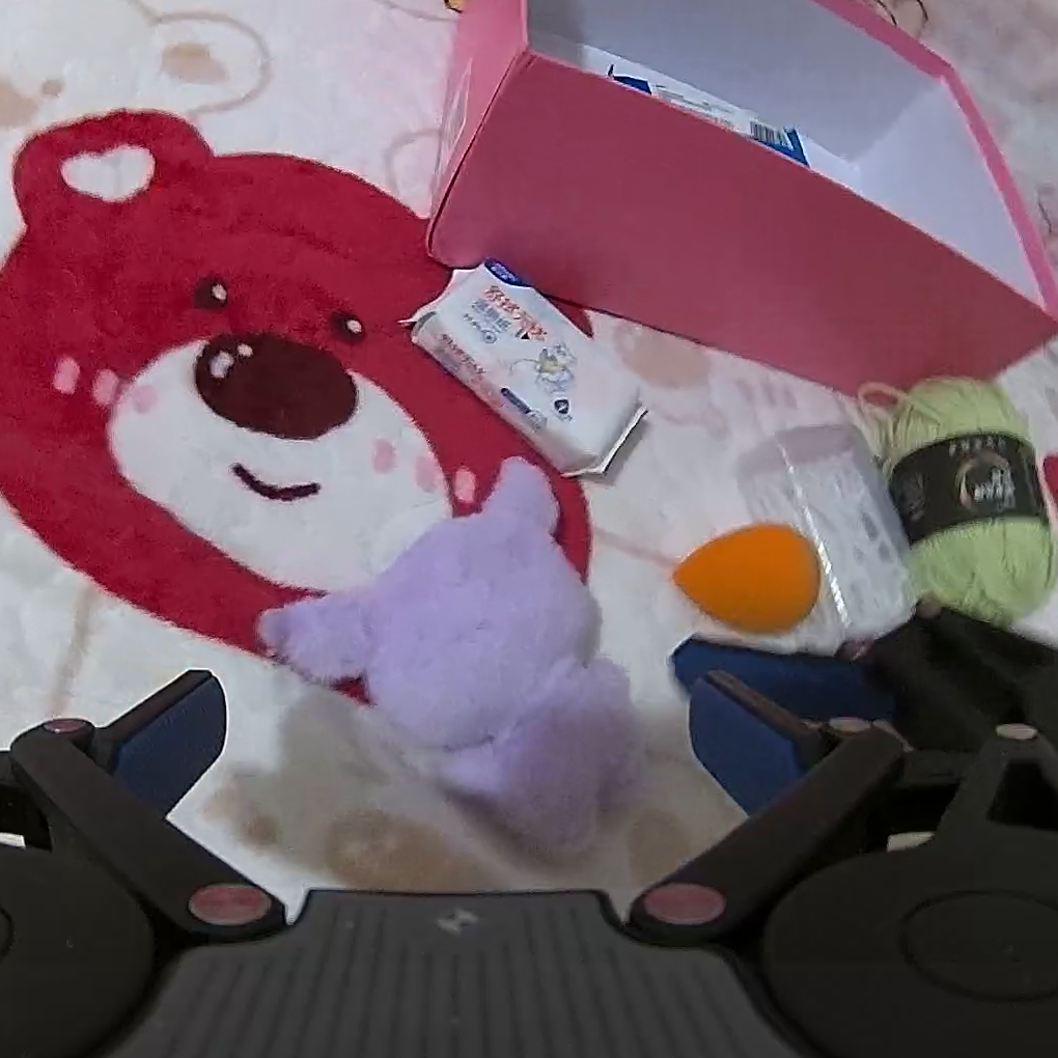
To grab the orange sponge located at x=749, y=574 from the side while staying clear of the purple plush toy located at x=496, y=669, approach from its right or left side, camera's view? right
If the image were rotated 180 degrees in its own plane, which side of the orange sponge located at x=749, y=574 would the tissue pack located at x=535, y=368 be on, left or right? right
